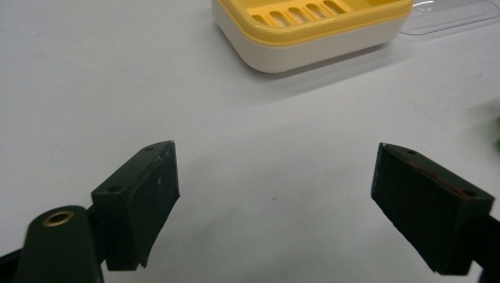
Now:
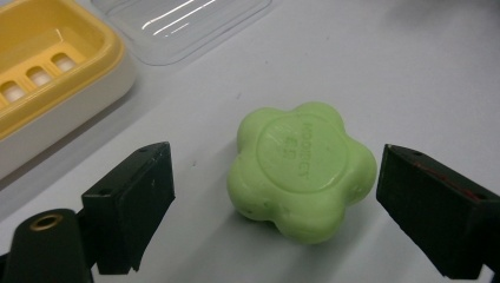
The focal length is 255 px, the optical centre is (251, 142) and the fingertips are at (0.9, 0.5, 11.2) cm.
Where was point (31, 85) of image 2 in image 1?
[313, 15]
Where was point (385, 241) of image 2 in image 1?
out of view
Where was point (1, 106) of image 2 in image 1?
[294, 23]
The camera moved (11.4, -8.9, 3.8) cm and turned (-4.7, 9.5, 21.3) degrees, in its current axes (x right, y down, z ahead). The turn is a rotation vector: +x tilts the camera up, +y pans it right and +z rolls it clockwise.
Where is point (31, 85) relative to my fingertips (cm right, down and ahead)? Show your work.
Match in image 1: (313, 15)
Lens distortion: small
Corrected for the turn = (313, 15) rotated by (4.7, -9.5, -21.3) degrees = (217, -17)
Disparity in x = 217 - 31 = 186 px
Pixels from centre = 217 - 251 = -34 px
Depth = (focal length × move right - pixels from centre × move ahead) / disparity = (255 × 11.4 - (-34) × 3.8) / 186 = (2907 - (-129.2)) / 186 = 3036.2 / 186 = 16.3 cm
Right of the camera = (x - centre x) × depth / focal length = (31 - 251) × 16.3 / 255 = -14.1 cm
Down from the camera = (y - centre y) × depth / focal length = (85 - 142) × 16.3 / 255 = -3.6 cm
From the fingertips = (right, down, depth) - fingertips = (-14.1, -3.6, 16.3) - (0.9, 0.5, 11.2) = (-15.0, -4.1, 5.1) cm
Between the fingers? no
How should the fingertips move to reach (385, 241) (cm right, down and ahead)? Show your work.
Match in image 1: out of view, so can't triangulate
Depth ≈ 12.1 cm
Right of the camera = (x - centre x) × depth / focal length = (385 - 251) × 12.1 / 255 = 6.4 cm
Down from the camera = (y - centre y) × depth / focal length = (241 - 142) × 12.1 / 255 = 4.7 cm
From the fingertips = (right, down, depth) - fingertips = (6.4, 4.7, 12.1) - (0.9, 0.5, 11.2) = (5.5, 4.2, 0.9) cm
Between the fingers? no
